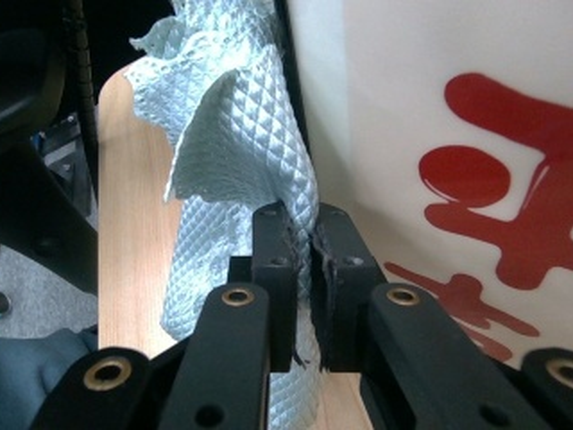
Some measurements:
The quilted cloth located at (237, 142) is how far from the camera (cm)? I'd say 9.0 cm.
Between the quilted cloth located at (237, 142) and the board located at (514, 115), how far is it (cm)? About 5.5 cm apart.
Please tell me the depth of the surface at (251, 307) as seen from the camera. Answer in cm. Estimated at 6.6 cm.
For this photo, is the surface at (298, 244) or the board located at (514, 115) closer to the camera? Should be the board located at (514, 115).
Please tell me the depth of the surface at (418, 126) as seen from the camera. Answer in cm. It's roughly 7.8 cm from the lens.
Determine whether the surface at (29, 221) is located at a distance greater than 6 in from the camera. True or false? true
